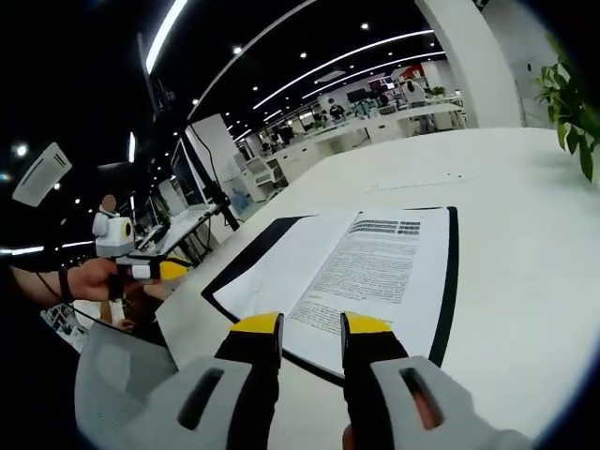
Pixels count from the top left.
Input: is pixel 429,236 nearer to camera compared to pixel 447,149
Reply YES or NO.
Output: YES
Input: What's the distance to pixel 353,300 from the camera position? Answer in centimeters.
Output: Roughly 23.1 centimetres from the viewpoint.
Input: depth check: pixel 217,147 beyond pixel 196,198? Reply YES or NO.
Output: YES
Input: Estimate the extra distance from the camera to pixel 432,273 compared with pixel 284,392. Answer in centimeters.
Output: by 4.2 centimetres
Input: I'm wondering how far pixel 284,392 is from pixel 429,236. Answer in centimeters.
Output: I get 28.5 centimetres.
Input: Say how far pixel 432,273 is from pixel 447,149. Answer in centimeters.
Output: They're about 56.9 centimetres apart.
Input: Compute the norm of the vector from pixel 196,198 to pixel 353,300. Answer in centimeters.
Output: My estimate is 62.2 centimetres.
